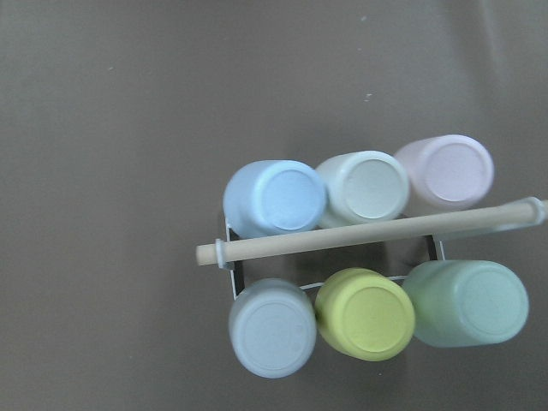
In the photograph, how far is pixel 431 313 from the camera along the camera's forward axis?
294 mm

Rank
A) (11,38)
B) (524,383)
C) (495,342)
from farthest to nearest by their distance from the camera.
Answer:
(11,38)
(524,383)
(495,342)

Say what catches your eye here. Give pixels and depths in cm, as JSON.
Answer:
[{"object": "wooden rod", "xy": [368, 232], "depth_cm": 26.4}]

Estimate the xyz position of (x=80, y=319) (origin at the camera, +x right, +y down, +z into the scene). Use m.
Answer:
(-0.204, 0.117, 0.417)

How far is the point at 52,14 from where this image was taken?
478mm

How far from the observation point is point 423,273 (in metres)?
0.32

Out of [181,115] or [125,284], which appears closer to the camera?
[125,284]

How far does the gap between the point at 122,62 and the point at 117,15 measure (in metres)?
0.06

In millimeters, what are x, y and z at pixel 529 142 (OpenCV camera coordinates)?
(301, -77, 469)

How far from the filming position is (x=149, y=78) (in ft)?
1.54

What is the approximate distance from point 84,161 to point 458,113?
437 millimetres

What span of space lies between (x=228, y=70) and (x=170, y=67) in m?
0.07

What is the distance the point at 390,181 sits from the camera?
0.938 ft

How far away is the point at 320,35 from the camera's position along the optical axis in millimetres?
485

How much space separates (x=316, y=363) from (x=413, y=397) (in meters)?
0.11

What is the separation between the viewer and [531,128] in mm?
472

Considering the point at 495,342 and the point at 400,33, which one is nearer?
the point at 495,342

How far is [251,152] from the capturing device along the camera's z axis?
1.495 ft
